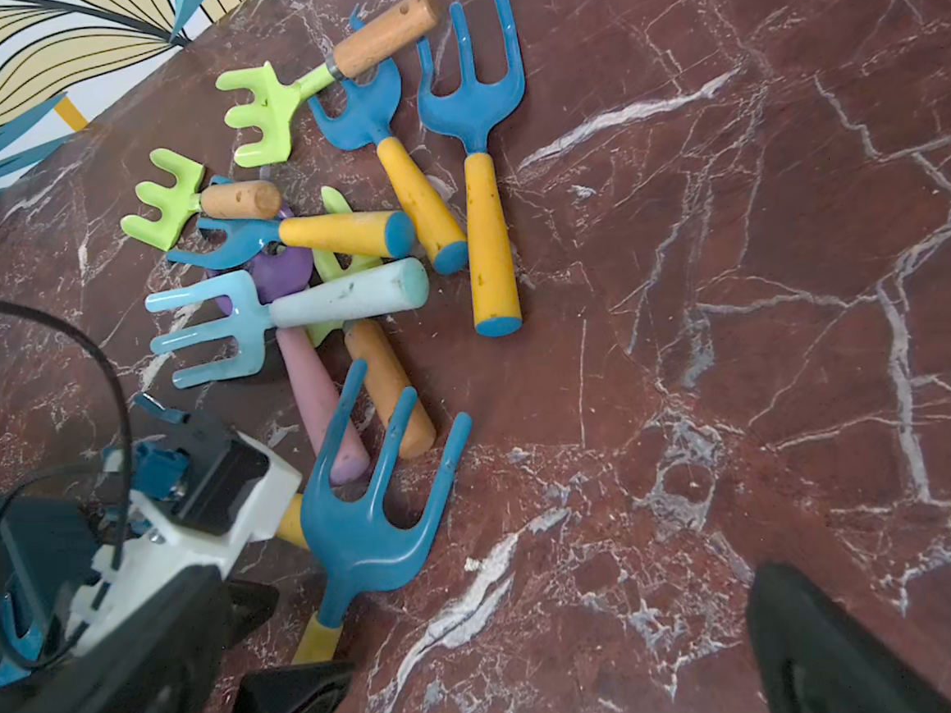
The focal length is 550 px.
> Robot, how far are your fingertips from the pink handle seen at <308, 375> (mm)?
That's about 254 millimetres.
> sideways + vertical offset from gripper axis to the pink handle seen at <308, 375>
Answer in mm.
You'd move 105 millimetres to the left and 107 millimetres down.
